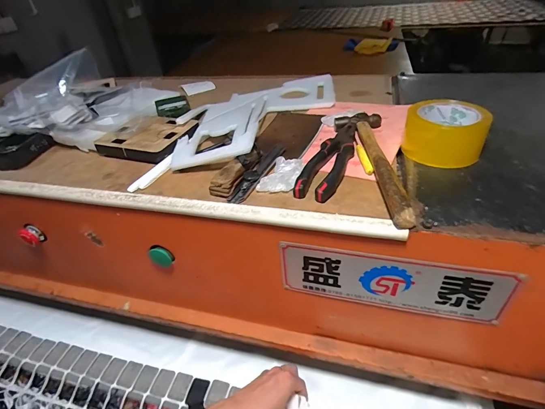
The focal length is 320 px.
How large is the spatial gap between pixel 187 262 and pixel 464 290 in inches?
15.42

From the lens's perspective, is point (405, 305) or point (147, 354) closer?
point (405, 305)

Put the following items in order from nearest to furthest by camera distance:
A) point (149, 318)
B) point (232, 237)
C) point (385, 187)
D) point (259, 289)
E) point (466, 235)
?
point (466, 235), point (385, 187), point (232, 237), point (259, 289), point (149, 318)

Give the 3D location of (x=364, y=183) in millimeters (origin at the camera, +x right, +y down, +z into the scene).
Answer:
(125, -29, 433)

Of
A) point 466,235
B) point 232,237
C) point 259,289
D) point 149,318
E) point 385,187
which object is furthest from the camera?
point 149,318

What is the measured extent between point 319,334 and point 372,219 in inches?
10.14

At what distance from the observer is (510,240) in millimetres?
328

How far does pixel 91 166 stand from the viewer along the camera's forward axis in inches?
21.56

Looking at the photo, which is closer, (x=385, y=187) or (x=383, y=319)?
(x=385, y=187)

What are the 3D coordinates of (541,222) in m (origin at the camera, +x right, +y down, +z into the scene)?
(0.291, 0.019, 0.346)

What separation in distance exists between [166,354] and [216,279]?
247 millimetres

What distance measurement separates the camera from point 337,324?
19.97 inches

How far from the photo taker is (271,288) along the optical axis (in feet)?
1.668

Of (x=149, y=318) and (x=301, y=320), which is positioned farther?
(x=149, y=318)

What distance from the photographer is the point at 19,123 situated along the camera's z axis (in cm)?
58.3

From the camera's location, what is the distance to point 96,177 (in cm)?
51.6

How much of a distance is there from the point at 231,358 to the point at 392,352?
310mm

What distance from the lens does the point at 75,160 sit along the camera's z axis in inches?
22.24

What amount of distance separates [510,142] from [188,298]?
22.87 inches

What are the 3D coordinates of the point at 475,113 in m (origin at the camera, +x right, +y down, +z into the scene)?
(0.290, -0.129, 0.457)

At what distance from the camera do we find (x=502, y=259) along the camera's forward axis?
344mm

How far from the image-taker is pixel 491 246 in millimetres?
337

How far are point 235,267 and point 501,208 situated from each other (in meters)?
0.359
